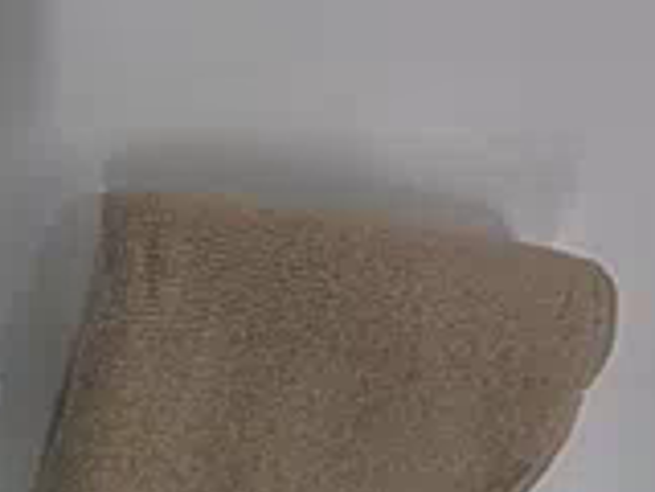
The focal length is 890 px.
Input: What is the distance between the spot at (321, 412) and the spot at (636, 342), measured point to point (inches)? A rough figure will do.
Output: Roughly 7 inches.
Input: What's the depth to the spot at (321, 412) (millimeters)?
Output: Approximately 285 millimeters.
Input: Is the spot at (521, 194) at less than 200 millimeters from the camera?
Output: No
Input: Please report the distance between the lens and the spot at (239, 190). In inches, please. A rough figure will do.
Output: 11 inches, roughly.
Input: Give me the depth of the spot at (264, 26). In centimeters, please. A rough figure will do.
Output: 25 centimeters or so.
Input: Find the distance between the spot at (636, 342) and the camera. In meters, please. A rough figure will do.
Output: That's 0.40 meters.
